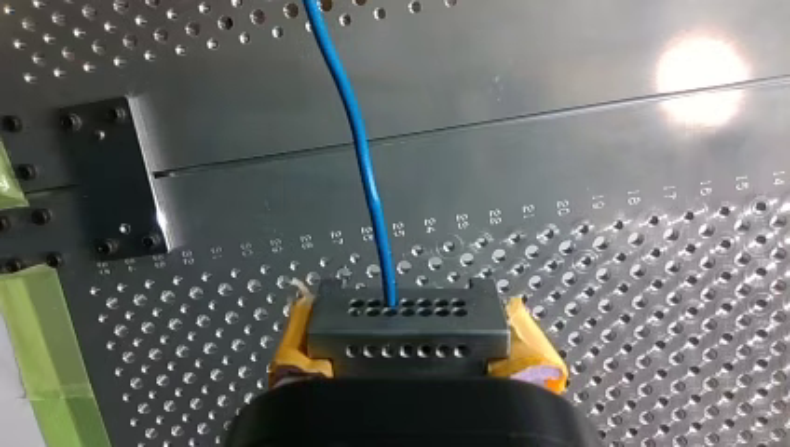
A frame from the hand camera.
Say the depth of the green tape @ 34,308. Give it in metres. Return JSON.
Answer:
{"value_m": 0.387}
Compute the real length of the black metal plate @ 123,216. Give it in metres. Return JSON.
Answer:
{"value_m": 0.098}
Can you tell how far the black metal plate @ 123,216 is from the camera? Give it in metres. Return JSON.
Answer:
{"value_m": 0.359}
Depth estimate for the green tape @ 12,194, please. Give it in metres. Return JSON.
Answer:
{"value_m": 0.366}
